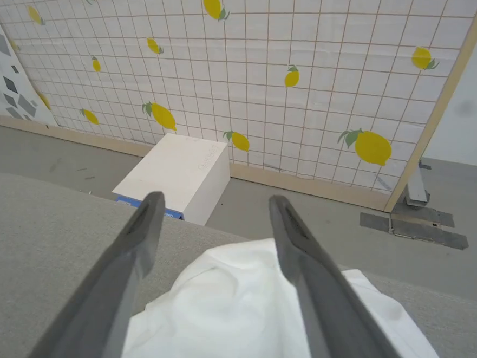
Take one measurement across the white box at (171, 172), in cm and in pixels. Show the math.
Actual size ~ 27.1 cm
Edges: (139, 163), (224, 187)
Size in pixels = sqrt((224 - 139)**2 + (187 - 163)**2) = 88 px
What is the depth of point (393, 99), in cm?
54.4
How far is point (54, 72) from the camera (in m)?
0.938
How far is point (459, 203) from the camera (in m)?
0.718
